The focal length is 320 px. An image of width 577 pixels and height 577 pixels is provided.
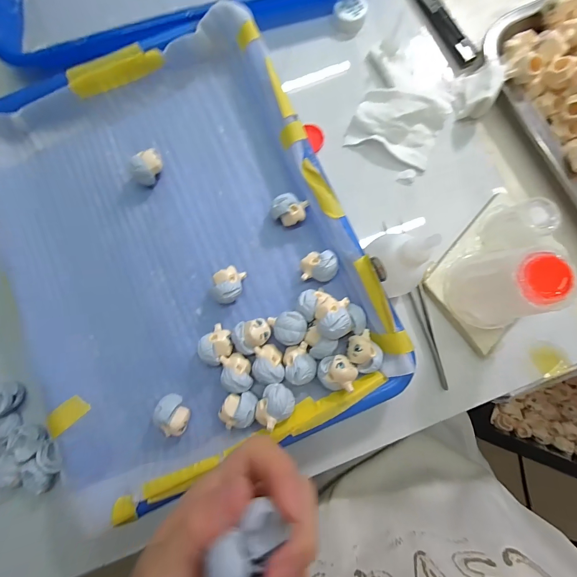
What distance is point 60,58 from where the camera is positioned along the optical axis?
0.254m

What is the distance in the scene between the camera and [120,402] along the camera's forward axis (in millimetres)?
241

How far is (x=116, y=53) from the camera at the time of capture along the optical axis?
0.253 m

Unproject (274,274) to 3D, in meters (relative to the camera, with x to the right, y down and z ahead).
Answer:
(-0.012, -0.012, 0.258)

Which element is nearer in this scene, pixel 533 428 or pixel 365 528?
pixel 365 528

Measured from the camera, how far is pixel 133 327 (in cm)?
25.3

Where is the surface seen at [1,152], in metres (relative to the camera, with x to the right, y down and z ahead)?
(-0.239, -0.114, 0.255)

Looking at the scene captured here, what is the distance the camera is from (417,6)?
0.931ft

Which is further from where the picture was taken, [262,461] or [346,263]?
[346,263]

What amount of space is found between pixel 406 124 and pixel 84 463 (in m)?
0.356

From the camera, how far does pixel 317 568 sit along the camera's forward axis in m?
0.232

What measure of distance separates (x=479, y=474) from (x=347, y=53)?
422 millimetres

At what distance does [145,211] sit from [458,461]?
0.387 metres

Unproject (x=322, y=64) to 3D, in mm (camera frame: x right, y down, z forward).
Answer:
(30, -204, 285)

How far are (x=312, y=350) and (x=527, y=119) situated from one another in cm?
25.8

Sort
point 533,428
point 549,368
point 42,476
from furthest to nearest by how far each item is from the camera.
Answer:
point 533,428 > point 549,368 > point 42,476

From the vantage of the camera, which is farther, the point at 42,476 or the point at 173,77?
the point at 173,77

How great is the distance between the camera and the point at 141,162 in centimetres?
24.7

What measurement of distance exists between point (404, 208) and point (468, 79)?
4.88 inches

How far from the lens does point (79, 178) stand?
0.267 m

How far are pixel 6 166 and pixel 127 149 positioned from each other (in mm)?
97

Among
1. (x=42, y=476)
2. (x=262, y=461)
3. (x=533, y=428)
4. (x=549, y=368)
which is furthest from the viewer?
(x=533, y=428)

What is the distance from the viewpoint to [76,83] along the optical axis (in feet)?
0.826
